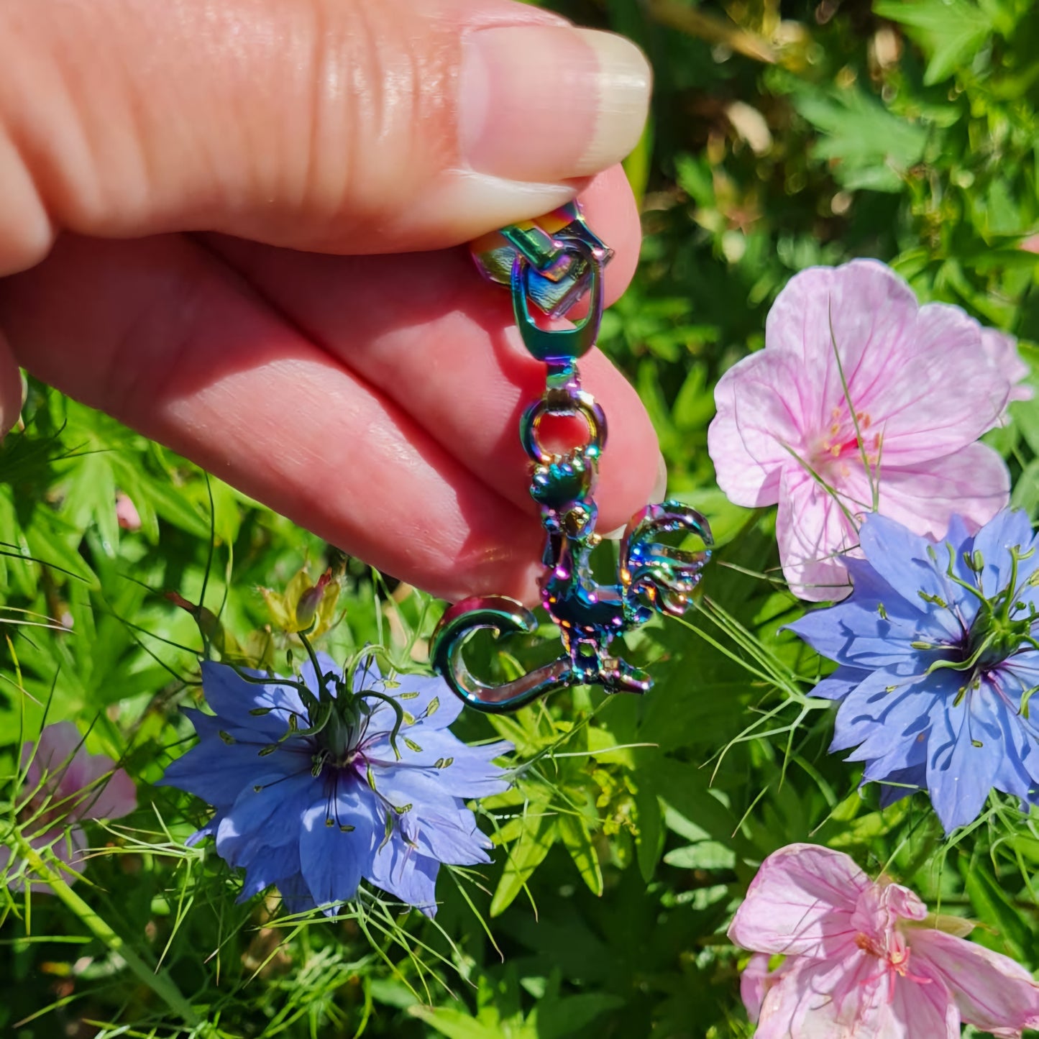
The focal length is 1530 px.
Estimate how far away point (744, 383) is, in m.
0.182
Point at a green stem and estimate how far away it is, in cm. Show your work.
Position in the image: (109, 935)
Edges: (11, 835), (209, 1033)
Size in pixels = √((209 - 11)² + (1033 - 835)²) = 280 px
Physical size ≈ 3.1 cm
Depth = focal length · physical size / size in pixels = 1530 · 3.1 / 280 = 16.9 cm
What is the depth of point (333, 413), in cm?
18.3
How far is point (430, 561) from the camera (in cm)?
18.4
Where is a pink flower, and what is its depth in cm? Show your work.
Position in the image: (882, 422)
Edges: (776, 534), (950, 306)
Size in pixels = √((950 - 776)² + (534 - 306)²) = 287 px
Physical size ≈ 3.5 cm
Depth = focal length · physical size / size in pixels = 1530 · 3.5 / 287 = 18.7 cm
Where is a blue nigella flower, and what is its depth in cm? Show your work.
Position in the image: (336, 781)
Edges: (187, 753), (505, 788)
Size in pixels = √((505 - 187)² + (788 - 753)²) = 320 px
Physical size ≈ 3.5 cm
Depth = focal length · physical size / size in pixels = 1530 · 3.5 / 320 = 16.7 cm
